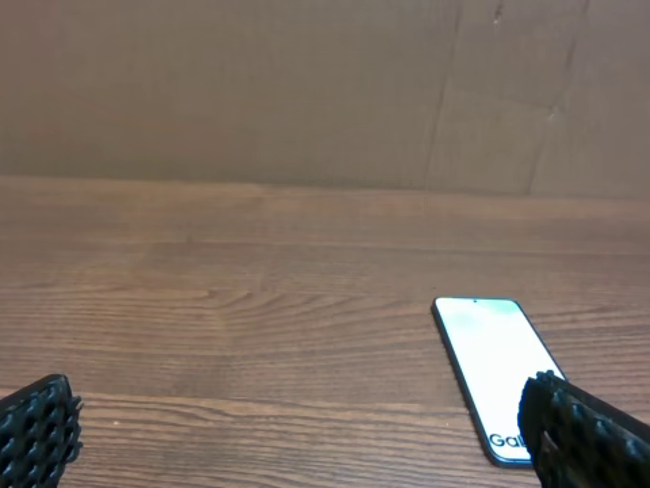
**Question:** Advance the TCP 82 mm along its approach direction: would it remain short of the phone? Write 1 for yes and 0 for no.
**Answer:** 1

